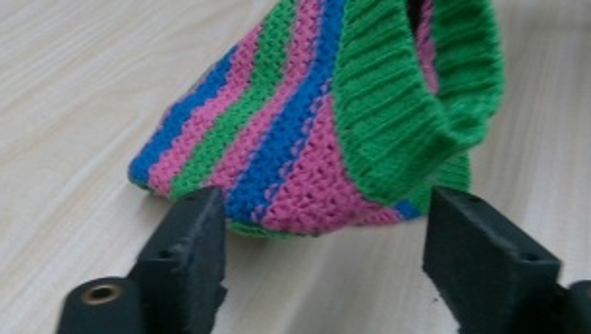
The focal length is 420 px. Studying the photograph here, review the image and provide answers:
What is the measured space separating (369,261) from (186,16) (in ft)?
0.637

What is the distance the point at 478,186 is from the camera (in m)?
0.188

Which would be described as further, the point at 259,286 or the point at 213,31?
the point at 213,31

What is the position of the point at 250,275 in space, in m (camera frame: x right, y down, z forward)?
(-0.017, 0.040, 0.152)

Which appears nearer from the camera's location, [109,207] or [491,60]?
[491,60]

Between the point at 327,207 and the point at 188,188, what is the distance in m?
0.050

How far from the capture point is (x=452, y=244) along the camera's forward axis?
8.9 cm

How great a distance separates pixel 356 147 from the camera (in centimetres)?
11.4

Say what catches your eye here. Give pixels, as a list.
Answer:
- cap (335,112)

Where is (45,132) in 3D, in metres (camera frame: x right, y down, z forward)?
(-0.116, -0.016, 0.194)

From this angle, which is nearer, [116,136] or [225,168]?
[225,168]

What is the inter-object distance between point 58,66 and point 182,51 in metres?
0.066

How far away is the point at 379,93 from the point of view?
4.33 inches

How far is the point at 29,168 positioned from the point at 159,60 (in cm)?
9.1

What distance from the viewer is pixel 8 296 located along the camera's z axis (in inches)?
5.55

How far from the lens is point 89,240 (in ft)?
0.517

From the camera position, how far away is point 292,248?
0.528 feet

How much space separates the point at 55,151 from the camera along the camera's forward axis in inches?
7.33
